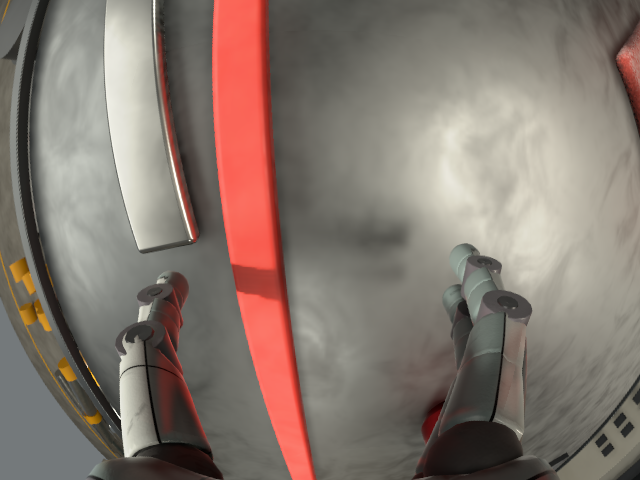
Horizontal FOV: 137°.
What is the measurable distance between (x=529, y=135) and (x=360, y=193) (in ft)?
0.432

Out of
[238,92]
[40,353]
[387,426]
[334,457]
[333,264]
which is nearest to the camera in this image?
[238,92]

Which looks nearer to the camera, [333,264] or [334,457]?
[333,264]

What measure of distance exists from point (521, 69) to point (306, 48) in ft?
0.483

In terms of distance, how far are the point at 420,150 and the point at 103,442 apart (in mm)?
4394

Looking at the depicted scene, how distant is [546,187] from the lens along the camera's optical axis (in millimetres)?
147

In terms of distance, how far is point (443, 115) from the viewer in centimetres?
13.5

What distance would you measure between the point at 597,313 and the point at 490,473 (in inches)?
14.34

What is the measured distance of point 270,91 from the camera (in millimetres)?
126

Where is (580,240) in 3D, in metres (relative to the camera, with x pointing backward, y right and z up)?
(-0.160, 0.237, 0.000)

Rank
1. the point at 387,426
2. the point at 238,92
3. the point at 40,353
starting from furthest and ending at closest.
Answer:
1. the point at 40,353
2. the point at 387,426
3. the point at 238,92

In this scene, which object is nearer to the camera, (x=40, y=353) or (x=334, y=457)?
(x=334, y=457)

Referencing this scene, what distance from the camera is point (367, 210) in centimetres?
15.4

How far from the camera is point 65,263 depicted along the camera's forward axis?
16.6 centimetres

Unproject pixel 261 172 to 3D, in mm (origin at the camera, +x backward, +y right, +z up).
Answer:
(-129, -29, 34)

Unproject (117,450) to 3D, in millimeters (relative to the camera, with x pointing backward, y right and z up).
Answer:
(-1698, -2282, -2372)

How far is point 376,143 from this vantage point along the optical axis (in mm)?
141

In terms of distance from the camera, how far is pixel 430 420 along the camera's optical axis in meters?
0.201

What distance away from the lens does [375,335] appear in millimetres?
183

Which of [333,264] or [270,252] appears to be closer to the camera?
[270,252]

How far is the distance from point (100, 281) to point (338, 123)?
22.2 cm

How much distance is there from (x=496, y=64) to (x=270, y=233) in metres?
0.181

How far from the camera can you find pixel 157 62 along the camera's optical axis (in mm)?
112
